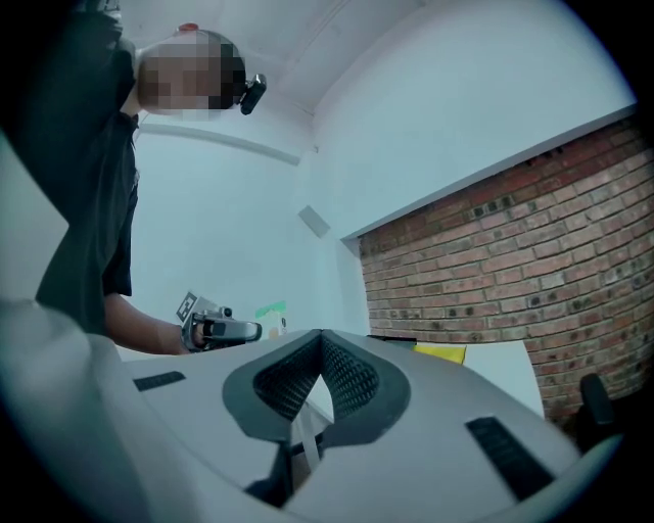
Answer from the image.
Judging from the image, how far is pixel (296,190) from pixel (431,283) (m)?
1.071
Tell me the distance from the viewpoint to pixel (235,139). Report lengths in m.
0.885
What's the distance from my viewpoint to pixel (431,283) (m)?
0.666
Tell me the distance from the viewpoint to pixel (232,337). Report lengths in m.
0.192
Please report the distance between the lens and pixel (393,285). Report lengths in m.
0.841
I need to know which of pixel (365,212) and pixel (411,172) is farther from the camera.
pixel (365,212)
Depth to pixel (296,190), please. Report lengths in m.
1.103
